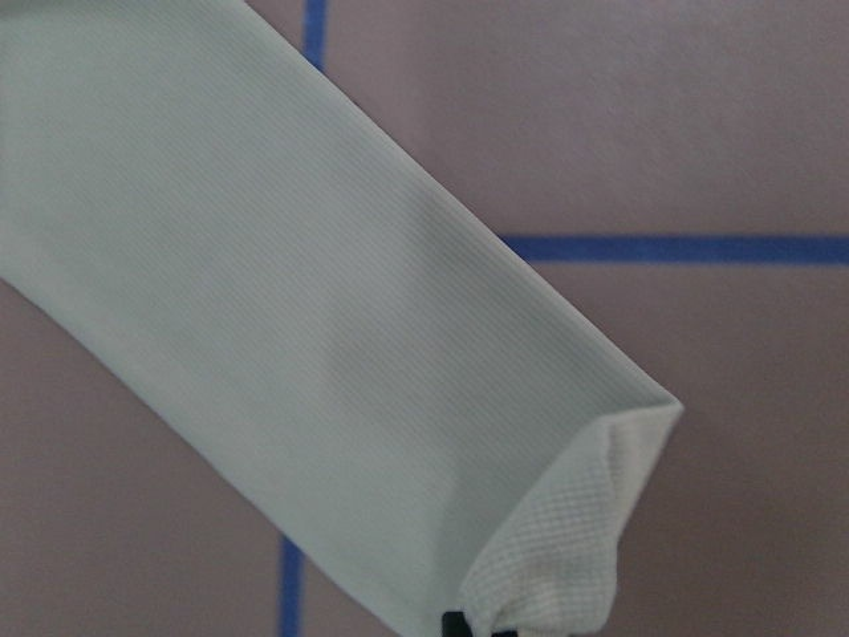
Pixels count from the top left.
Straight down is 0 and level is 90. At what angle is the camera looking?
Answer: 13 degrees.
